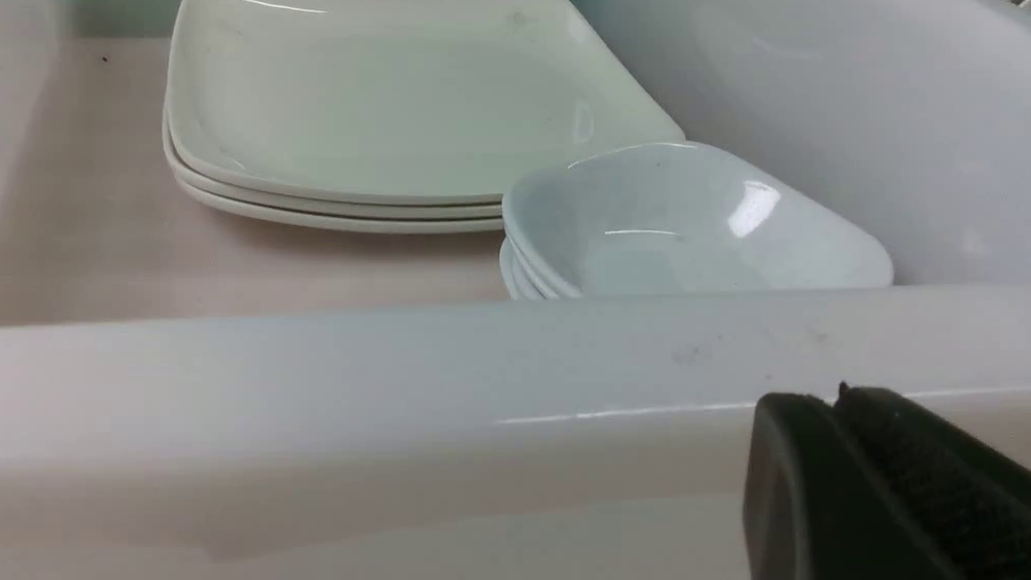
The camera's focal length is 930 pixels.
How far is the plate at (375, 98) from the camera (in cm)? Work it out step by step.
Physical span ≈ 23.6 cm
Opposite edges: (168, 91), (650, 98)
Apparent span = sqrt((650 - 168)^2 + (98 - 91)^2) = 482 px
Distance from the camera = focal length * physical span / apparent span = 930 * 23.6 / 482 = 45.5 cm
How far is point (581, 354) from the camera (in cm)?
14.3
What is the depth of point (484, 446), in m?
0.133
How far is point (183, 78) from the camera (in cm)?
45.4
